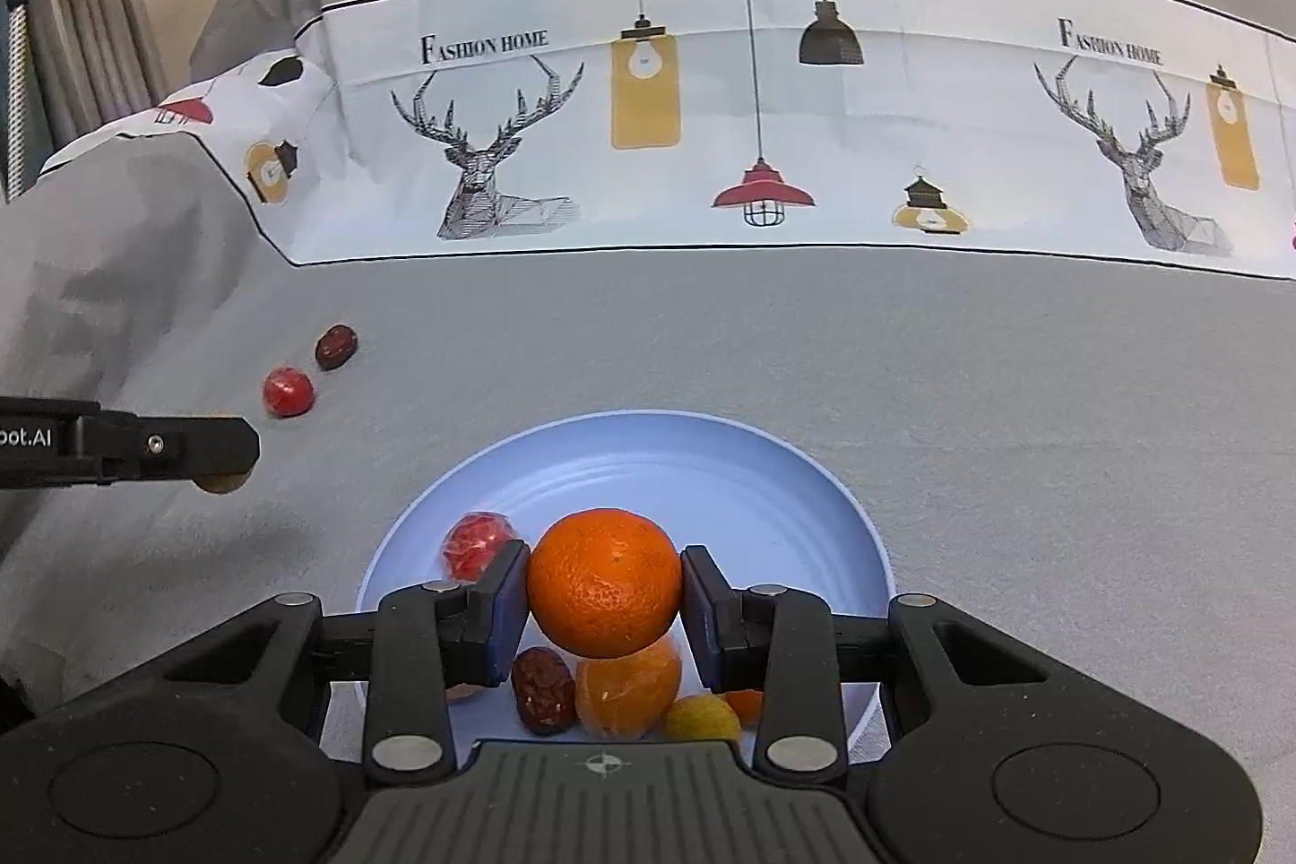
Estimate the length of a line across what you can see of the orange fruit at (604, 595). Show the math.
Actual size ≈ 3.0 cm
Edges: (604, 509), (604, 658)
Apparent size = 658 − 509 = 149 px
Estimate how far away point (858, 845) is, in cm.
4.5
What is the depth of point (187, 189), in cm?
45.5
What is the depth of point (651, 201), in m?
0.543
